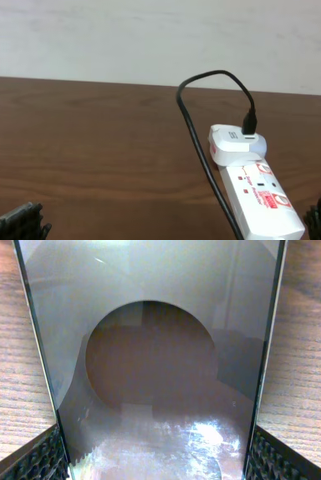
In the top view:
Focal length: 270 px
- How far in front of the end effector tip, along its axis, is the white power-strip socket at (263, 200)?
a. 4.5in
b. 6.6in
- b.
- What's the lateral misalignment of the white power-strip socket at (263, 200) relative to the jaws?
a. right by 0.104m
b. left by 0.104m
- a.
